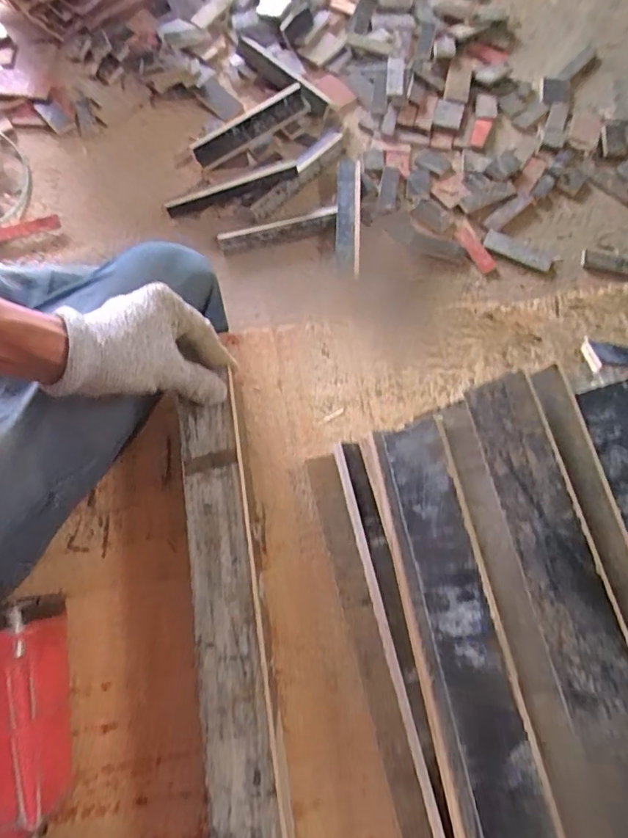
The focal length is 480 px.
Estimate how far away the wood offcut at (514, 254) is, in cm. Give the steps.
Opposite edges: (483, 237), (553, 268)
Real size ≈ 19.9 cm
Apparent size = √((553 − 483)² + (268 − 237)²) = 77 px
Depth = focal length × real size ÷ apparent size = 480 × 19.9 ÷ 77 = 124.1 cm
